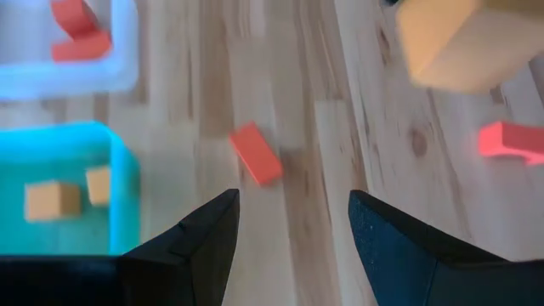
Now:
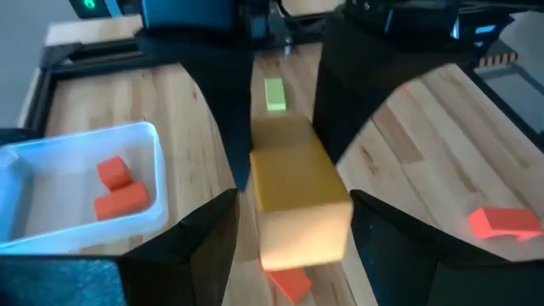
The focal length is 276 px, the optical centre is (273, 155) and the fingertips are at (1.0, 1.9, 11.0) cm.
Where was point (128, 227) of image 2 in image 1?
[94, 80]
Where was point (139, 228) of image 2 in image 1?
[106, 83]
